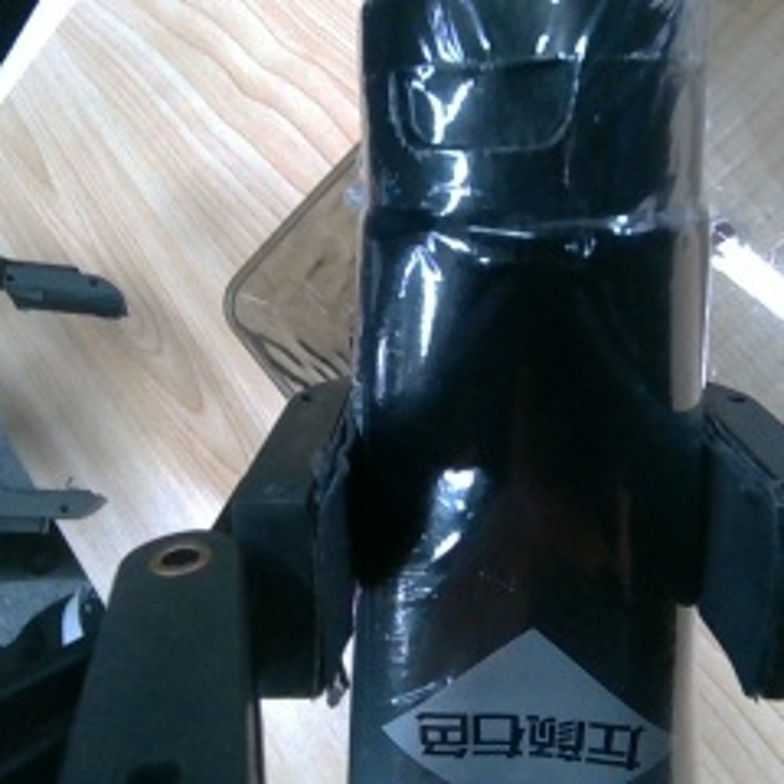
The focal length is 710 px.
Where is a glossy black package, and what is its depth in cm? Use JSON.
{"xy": [537, 223], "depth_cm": 7.2}
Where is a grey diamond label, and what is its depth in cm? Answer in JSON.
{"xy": [527, 723], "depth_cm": 7.7}
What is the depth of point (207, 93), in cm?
32.7
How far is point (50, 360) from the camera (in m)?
0.351
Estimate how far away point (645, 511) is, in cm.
7.7
